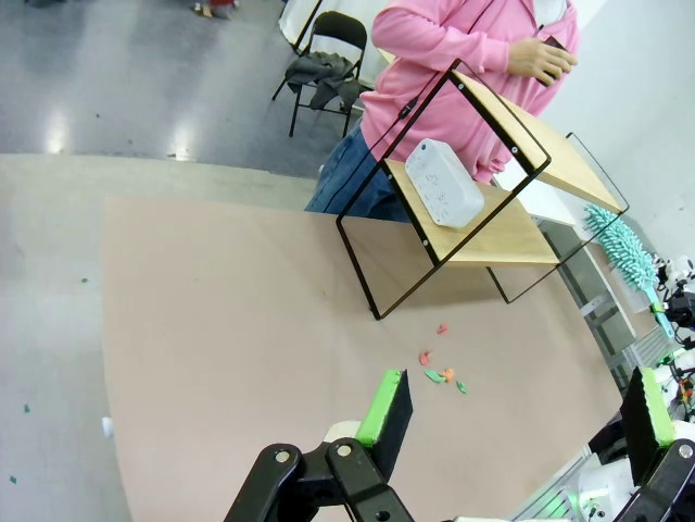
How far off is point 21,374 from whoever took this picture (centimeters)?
88.5 centimeters
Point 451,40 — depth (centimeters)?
59.2 centimeters
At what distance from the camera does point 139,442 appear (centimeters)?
37.0 centimeters
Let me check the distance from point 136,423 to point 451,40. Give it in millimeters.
754 millimeters
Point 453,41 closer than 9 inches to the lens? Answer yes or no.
no
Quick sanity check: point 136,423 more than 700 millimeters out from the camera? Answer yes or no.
no
